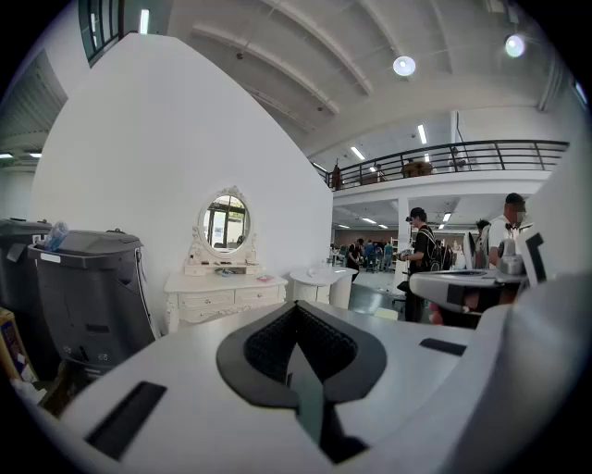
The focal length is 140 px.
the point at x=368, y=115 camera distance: 3.42 m
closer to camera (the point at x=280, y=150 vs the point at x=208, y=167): the point at x=208, y=167
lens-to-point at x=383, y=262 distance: 5.26 m
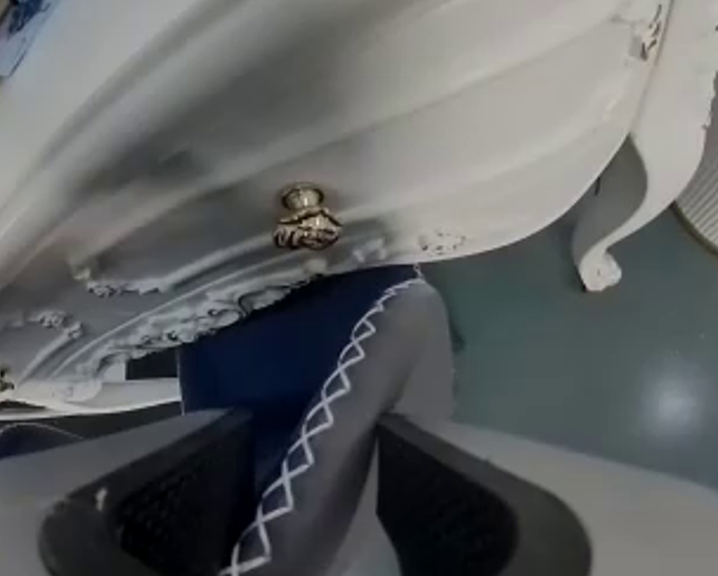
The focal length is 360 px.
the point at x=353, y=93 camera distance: 0.09 m
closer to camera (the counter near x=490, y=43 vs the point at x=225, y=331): the counter near x=490, y=43
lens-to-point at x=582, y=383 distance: 0.67 m
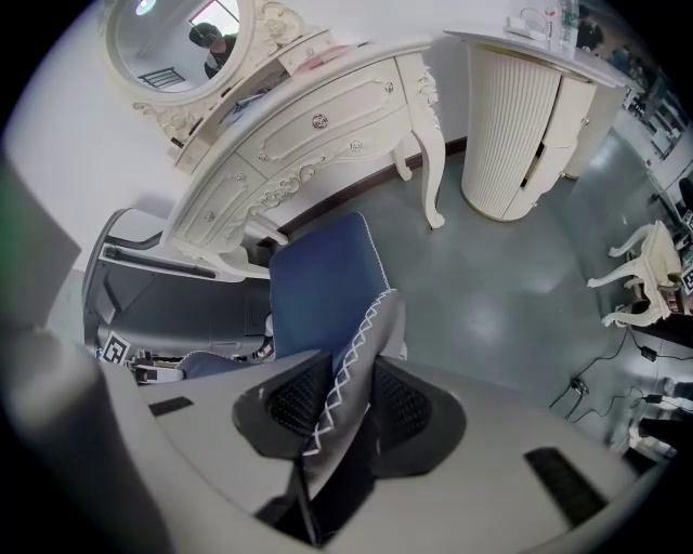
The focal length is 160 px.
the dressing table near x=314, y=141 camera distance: 0.32 m
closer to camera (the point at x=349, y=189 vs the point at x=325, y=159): the point at x=325, y=159
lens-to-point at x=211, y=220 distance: 0.41 m
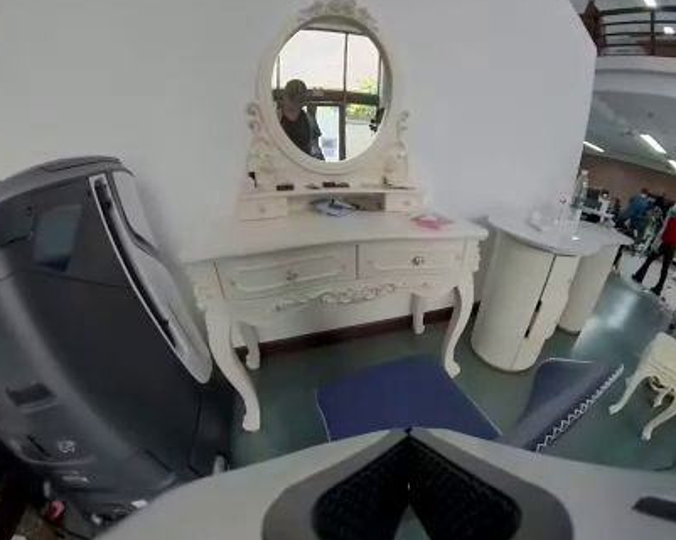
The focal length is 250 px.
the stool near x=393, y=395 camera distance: 0.61 m
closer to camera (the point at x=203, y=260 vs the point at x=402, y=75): the point at x=203, y=260
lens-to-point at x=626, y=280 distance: 1.98 m
